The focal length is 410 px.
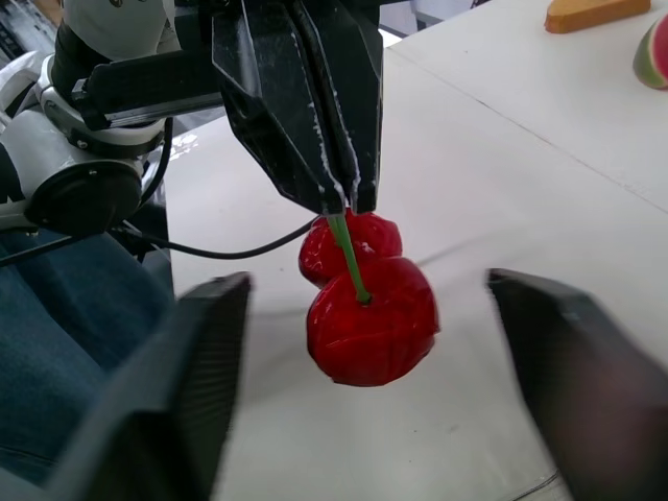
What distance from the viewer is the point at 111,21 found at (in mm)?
189

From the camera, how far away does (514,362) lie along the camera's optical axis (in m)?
0.096

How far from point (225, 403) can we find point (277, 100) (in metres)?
0.057

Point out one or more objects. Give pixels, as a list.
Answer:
- thin green stem (346, 251)

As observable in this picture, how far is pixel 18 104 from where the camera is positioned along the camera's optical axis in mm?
264

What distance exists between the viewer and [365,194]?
79 mm

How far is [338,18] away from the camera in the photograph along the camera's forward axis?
0.263ft

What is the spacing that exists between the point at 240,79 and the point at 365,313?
5.4cm

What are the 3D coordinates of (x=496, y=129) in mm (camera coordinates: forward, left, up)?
(429, -170, 127)

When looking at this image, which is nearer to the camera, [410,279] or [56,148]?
[410,279]

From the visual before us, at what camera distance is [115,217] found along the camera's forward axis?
0.278 meters

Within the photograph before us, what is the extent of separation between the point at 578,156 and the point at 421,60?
1.016 ft

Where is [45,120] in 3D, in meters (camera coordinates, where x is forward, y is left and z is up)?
(0.250, 0.176, 0.080)

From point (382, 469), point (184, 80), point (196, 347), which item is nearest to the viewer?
point (196, 347)

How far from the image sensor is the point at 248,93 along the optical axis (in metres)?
0.077

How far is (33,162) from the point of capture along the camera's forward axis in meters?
0.243

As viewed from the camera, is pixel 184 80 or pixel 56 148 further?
pixel 56 148
